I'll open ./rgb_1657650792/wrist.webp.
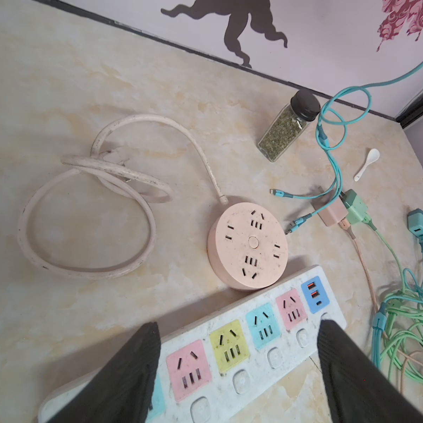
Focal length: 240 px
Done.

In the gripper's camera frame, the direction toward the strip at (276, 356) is down.
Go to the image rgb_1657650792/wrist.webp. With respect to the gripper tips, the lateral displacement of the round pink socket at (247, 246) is 16 mm right.
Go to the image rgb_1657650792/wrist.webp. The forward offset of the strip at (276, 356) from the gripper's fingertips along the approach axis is 88 mm.
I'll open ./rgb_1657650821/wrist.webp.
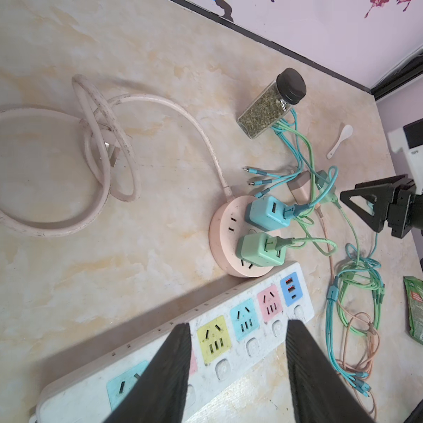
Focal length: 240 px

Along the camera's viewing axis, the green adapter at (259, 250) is 256 mm out.
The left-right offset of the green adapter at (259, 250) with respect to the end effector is 26 mm right.
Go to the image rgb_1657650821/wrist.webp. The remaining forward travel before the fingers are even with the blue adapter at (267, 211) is 179 mm.
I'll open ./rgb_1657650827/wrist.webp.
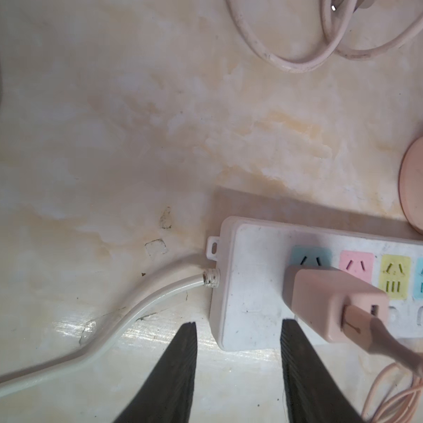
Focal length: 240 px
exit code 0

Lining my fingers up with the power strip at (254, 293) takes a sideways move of 12 mm right.
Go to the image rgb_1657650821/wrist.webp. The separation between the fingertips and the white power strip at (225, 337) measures 187 mm.
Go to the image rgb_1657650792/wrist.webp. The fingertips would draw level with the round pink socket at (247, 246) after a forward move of 170 mm.
